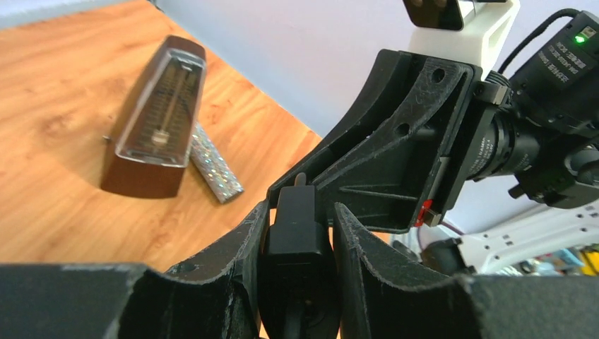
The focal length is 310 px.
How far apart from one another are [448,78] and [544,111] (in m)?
0.094

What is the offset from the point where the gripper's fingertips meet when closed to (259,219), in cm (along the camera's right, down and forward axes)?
(-1.6, 0.0, -3.4)

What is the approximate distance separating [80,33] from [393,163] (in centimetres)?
56.1

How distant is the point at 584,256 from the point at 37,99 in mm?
4748

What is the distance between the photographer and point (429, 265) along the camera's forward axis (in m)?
0.503

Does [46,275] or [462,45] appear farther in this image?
[462,45]

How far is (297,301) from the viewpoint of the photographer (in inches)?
4.16

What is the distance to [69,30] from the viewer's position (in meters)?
0.476

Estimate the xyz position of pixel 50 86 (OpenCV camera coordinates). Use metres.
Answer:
(-0.344, -0.116, 0.408)

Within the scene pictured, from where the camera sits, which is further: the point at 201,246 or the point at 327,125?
the point at 327,125

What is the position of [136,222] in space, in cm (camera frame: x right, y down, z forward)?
(-20.7, 6.1, 37.4)

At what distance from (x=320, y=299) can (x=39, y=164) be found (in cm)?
39.6

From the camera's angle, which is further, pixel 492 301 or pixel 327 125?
pixel 327 125

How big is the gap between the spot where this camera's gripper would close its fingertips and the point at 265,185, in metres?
0.389

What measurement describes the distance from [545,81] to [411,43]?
8.8 centimetres

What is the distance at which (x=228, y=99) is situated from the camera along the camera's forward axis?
605mm

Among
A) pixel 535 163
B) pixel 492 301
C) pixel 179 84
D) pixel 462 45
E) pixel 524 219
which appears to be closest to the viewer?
pixel 492 301

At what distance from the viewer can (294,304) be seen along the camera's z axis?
0.106m

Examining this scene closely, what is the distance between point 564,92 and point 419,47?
3.64 inches

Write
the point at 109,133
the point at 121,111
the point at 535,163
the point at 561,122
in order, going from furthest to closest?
1. the point at 109,133
2. the point at 121,111
3. the point at 535,163
4. the point at 561,122

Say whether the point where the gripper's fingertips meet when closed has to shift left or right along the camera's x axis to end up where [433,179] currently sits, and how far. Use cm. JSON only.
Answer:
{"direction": "right", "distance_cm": 7.5}

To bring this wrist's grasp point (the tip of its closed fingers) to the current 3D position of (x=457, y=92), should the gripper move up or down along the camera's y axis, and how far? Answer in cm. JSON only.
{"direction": "up", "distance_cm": 5.8}

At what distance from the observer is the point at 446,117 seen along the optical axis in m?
0.161

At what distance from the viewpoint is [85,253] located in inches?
12.78

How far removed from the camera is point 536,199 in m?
0.244

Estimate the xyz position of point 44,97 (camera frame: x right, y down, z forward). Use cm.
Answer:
(-33.9, -9.7, 39.3)

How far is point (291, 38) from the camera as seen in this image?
0.666 meters
